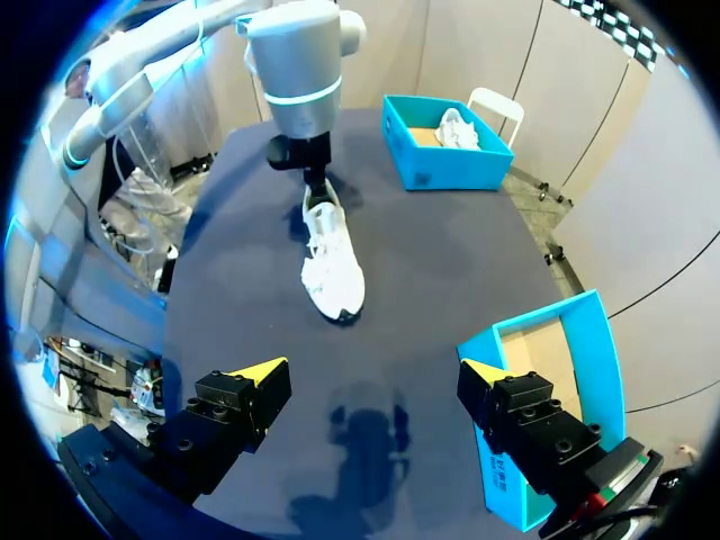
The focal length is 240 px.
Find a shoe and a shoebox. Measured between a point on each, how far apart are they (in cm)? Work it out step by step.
Shoe: pixel (331, 276), depth ~ 39.3 cm
Shoebox: pixel (429, 165), depth ~ 52.6 cm
Gap in the image plane ~ 34.0 cm
Depth gap = 52.6 - 39.3 = 13.3 cm
Straight-line distance = sqrt(gap in the image plane**2 + depth gap**2) = sqrt(34.0**2 + 13.3**2) = 36.5 cm
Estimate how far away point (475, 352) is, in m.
0.341
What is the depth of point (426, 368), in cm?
39.7
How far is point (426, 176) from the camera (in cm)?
55.5
